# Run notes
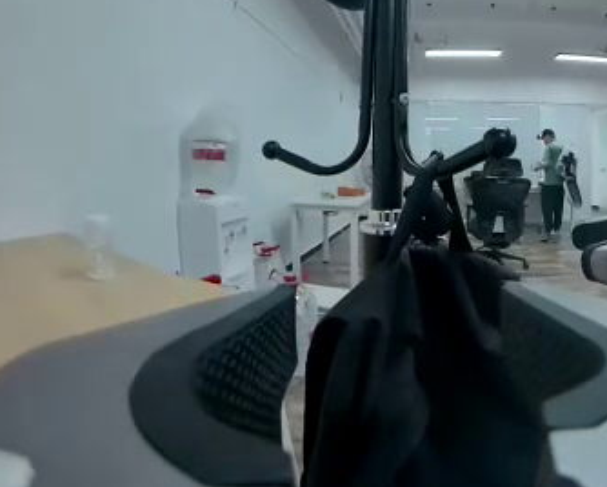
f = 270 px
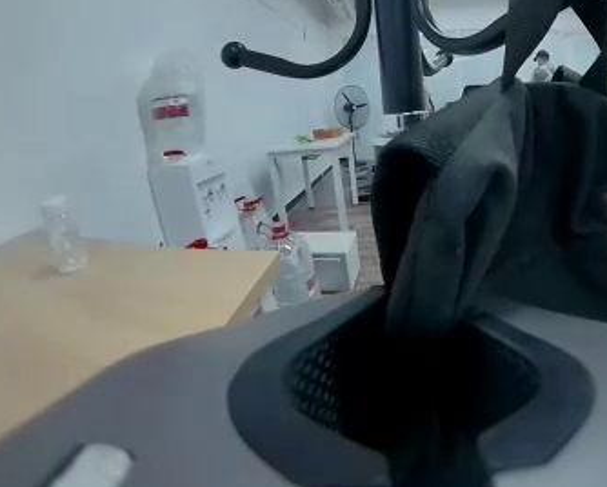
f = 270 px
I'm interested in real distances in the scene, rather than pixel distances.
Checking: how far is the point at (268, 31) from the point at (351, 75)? 2.55 metres
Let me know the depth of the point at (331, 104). 4.43 metres
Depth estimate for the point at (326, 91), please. 4.09 metres
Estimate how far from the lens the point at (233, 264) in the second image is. 0.54 metres
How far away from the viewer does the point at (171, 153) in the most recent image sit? 1.32 metres
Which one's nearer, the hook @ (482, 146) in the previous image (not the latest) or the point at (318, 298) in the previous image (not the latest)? the hook @ (482, 146) in the previous image (not the latest)
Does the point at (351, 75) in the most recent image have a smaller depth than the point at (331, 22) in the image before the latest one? no
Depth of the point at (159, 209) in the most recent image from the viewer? 1.44 metres
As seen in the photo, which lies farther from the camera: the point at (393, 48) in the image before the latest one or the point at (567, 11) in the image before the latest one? the point at (567, 11) in the image before the latest one
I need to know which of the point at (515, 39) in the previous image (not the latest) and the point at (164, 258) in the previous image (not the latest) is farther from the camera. the point at (515, 39) in the previous image (not the latest)
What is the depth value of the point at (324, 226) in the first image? 2.92 metres
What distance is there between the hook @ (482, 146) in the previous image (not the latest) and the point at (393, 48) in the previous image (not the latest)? 0.15 metres
